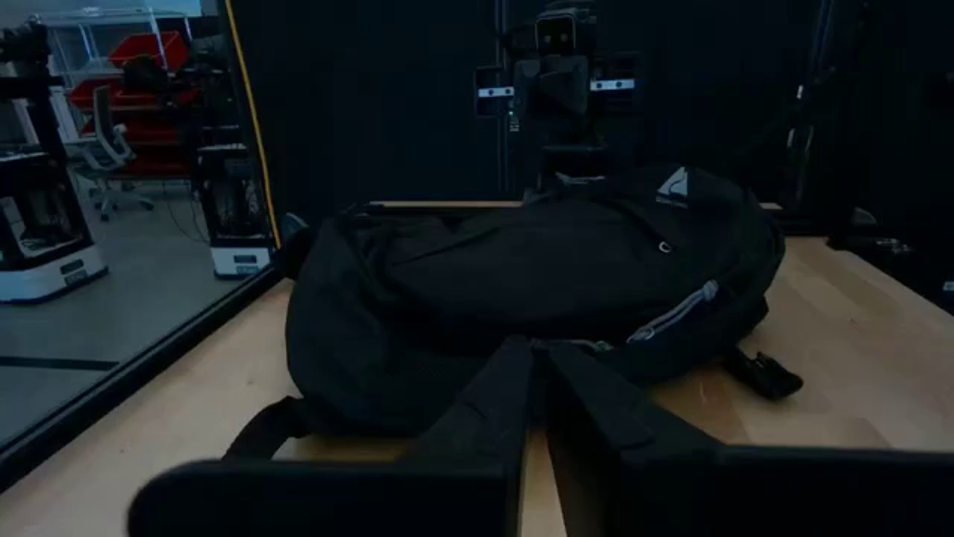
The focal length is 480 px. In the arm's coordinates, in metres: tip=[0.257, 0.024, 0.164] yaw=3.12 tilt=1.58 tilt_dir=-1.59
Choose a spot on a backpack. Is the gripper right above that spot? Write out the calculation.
Backpack: at (623, 269)
Spot straight below the gripper: below the picture
Offset right in the picture ≈ 0.091 m
Offset up in the picture ≈ 0.234 m
Picture right, in the arm's axes = (cos(yaw), sin(yaw)) = (cos(3.12), sin(3.12)) = (-1.000, 0.022)
Picture up, in the arm's axes = (-sin(yaw), cos(yaw)) = (-0.022, -1.000)
Move = offset right · picture right + offset up · picture up = 0.091 · (-1.000, 0.022) + 0.234 · (-0.022, -1.000) = (-0.096, -0.232) m
Target = tip + move = (0.257, 0.024) + (-0.096, -0.232) = (0.161, -0.208) m
Distance to move = √((-0.096)² + (-0.232)²) = 0.251 m
Lined up (within 0.02 m)? 0.251 ≥ 0.02, so no
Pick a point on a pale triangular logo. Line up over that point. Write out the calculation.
Pale triangular logo: at (674, 187)
Spot straight below the gripper: below the picture
Offset right in the picture ≈ 0.147 m
Offset up in the picture ≈ 0.303 m
Picture right, in the arm's axes = (cos(yaw), sin(yaw)) = (cos(3.12), sin(3.12)) = (-1.000, 0.022)
Picture up, in the arm's axes = (-sin(yaw), cos(yaw)) = (-0.022, -1.000)
Move = offset right · picture right + offset up · picture up = 0.147 · (-1.000, 0.022) + 0.303 · (-0.022, -1.000) = (-0.154, -0.300) m
Target = tip + move = (0.257, 0.024) + (-0.154, -0.300) = (0.103, -0.276) m
Distance to move = √((-0.154)² + (-0.300)²) = 0.337 m
Lined up to begin with (within 0.02 m)? 0.337 ≥ 0.02, so no
